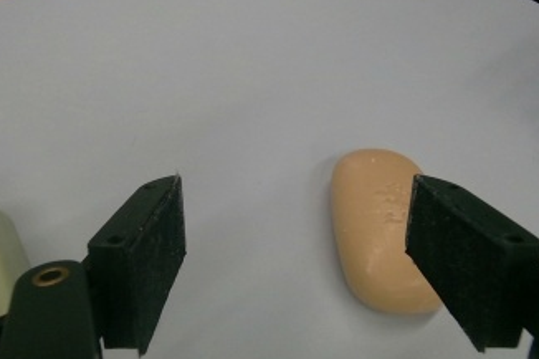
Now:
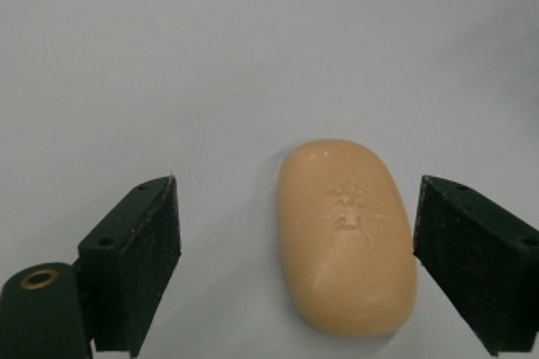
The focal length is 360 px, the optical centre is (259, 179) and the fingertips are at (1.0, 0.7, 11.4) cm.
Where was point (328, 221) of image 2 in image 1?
[378, 215]
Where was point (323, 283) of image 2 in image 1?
[375, 266]
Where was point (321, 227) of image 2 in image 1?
[372, 220]
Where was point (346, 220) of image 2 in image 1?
[393, 215]
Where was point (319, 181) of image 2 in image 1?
[368, 182]
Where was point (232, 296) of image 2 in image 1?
[293, 278]
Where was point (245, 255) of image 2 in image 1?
[302, 244]
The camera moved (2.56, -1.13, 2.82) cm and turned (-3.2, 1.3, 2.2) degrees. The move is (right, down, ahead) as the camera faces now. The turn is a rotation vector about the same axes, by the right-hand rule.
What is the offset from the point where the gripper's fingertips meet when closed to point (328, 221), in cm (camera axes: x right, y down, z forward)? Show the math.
In image 1: (378, 215)
Lens distortion: small
Without the rotation = (378, 215) rotated by (3.2, -1.3, -2.2) degrees = (369, 190)
Parallax in x = 369 − 328 = 41 px
Pixels from centre = 369 − 259 = 110 px
Depth = (focal length × move right − pixels from centre × move ahead) / parallax = (360 × 2.56 − 110 × 2.82) / 41 = (921.6 − 310.2) / 41 = 611.4 / 41 = 14.9 cm
Right of the camera = (x − centre x) × depth / focal length = (328 − 259) × 14.9 / 360 = 2.9 cm
Down from the camera = (y − centre y) × depth / focal length = (221 − 179) × 14.9 / 360 = 1.7 cm
From the fingertips = (right, down, depth) − fingertips = (2.9, 1.7, 14.9) − (1.0, 0.7, 11.4) = (1.9, 1.0, 3.5) cm
If I closed now, would that point be between the fingertips? no
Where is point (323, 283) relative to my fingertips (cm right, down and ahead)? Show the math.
In image 1: (375, 266)
Lens distortion: small
Without the rotation = (375, 266) rotated by (3.2, -1.3, -2.2) degrees = (368, 240)
Parallax in x = 368 − 323 = 45 px
Pixels from centre = 368 − 259 = 109 px
Depth = (focal length × move right − pixels from centre × move ahead) / parallax = (360 × 2.56 − 109 × 2.82) / 45 = (921.6 − 307.38) / 45 = 614.22 / 45 = 13.6 cm
Right of the camera = (x − centre x) × depth / focal length = (323 − 259) × 13.6 / 360 = 2.4 cm
Down from the camera = (y − centre y) × depth / focal length = (283 − 179) × 13.6 / 360 = 3.9 cm
From the fingertips = (right, down, depth) − fingertips = (2.4, 3.9, 13.6) − (1.0, 0.7, 11.4) = (1.4, 3.2, 2.2) cm
If I closed now, would that point be between the fingertips? no
